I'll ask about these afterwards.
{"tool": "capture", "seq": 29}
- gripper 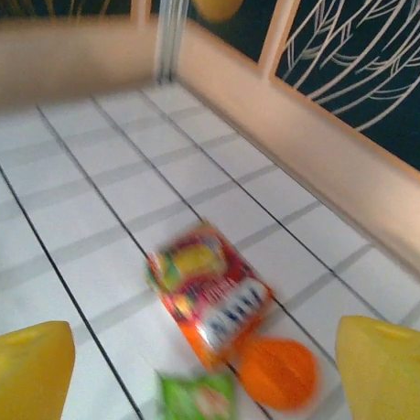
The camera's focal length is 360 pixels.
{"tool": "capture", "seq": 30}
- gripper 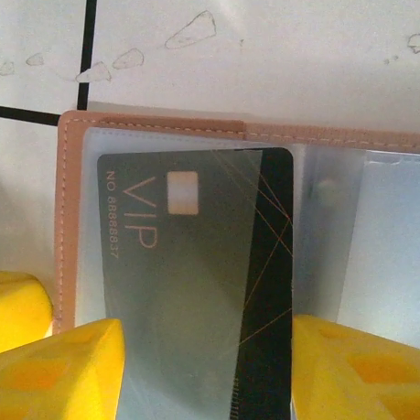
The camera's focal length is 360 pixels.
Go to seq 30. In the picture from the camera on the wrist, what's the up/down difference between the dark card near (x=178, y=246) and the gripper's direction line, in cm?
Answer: 1.8 cm up
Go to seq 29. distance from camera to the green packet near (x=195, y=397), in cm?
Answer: around 32.9 cm
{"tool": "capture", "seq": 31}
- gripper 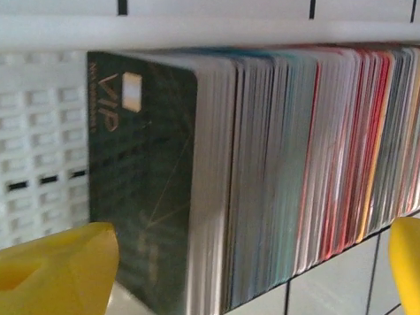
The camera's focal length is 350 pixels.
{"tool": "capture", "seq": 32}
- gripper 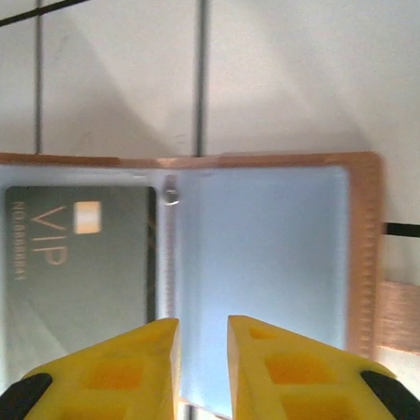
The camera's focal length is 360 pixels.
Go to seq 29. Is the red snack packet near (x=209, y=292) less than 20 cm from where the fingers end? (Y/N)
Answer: N
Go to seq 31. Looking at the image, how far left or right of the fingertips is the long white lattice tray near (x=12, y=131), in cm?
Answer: 7.8 cm left
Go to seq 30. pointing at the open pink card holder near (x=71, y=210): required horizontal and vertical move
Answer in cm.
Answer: 4.1 cm left; 1.9 cm up
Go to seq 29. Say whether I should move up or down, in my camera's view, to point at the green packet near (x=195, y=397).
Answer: down
